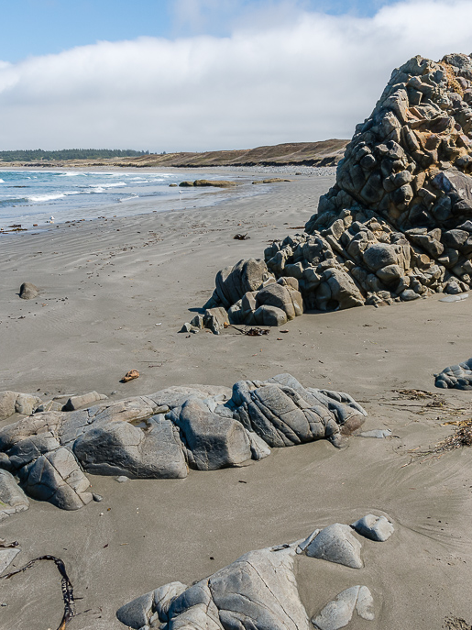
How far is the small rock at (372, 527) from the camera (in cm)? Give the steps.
Edges: (358, 519), (391, 535)
Actual size: about 23.0 cm
Size in the image = sqrt((391 - 358)^2 + (535 - 519)^2) = 37 px
Focal length: about 550 px
Depth = focal length * actual size / size in the image = 550 * 23.0 / 37 = 341.9 cm
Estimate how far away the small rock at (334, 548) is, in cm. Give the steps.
Edges: (306, 547), (361, 547)
Actual size: about 32.6 cm
Size in the image = 361 - 306 = 55 px
Depth = focal length * actual size / size in the image = 550 * 32.6 / 55 = 326.0 cm
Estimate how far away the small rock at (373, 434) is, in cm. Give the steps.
Edges: (358, 434), (391, 433)
Actual size: about 28.6 cm
Size in the image = sqrt((391 - 358)^2 + (434 - 433)^2) = 33 px
Depth = focal length * actual size / size in the image = 550 * 28.6 / 33 = 476.7 cm
